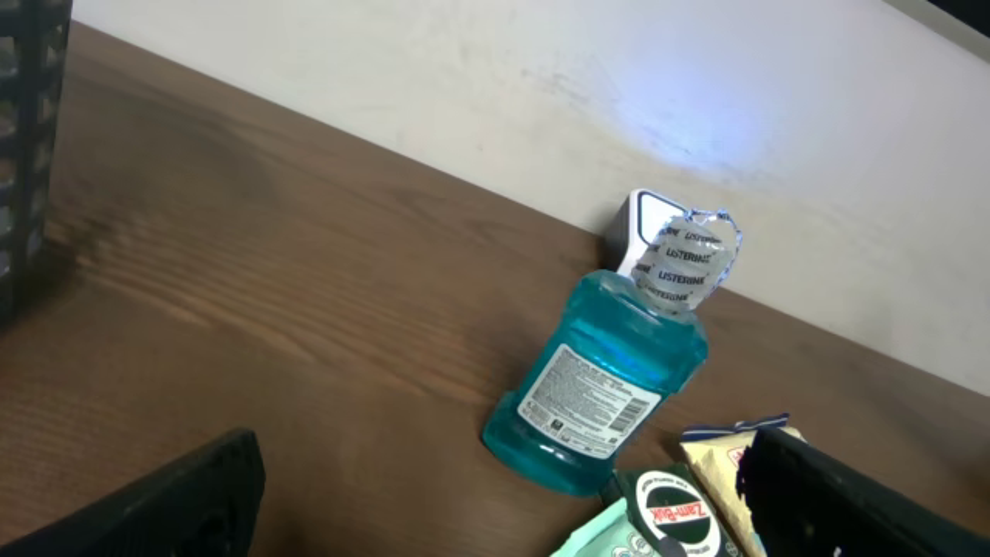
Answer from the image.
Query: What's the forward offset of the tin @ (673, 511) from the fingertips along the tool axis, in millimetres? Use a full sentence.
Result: In the gripper's forward direction, the gap from the tips to the tin @ (673, 511) measures 129 mm.
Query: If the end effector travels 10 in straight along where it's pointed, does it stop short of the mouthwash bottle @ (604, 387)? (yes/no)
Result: no
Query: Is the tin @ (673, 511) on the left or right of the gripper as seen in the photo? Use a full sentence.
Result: To reach the tin @ (673, 511), the hand has to go right.
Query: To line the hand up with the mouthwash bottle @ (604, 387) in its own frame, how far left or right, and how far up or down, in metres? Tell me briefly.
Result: Go 0.05 m to the right and 0.09 m down.
